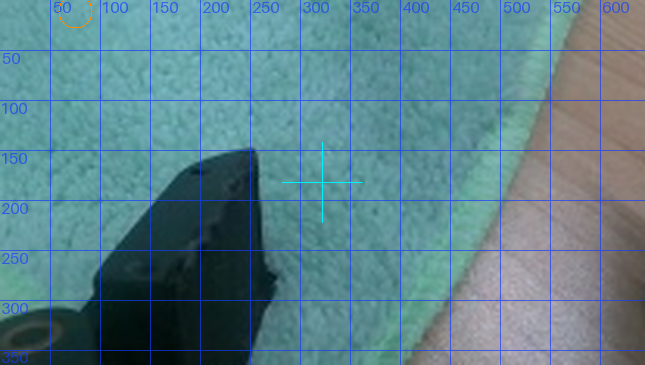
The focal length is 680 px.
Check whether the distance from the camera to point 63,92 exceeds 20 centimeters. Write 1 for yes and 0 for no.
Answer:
0
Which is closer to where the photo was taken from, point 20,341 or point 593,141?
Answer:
point 20,341
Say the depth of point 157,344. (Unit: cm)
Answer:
6.8
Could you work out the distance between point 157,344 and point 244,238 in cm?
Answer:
2.1
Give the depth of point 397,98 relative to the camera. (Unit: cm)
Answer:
10.2
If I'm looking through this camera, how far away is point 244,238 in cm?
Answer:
8.6
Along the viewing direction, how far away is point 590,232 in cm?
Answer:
10.7
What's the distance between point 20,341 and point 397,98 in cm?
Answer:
5.9
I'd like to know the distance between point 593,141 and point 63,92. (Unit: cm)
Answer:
8.8
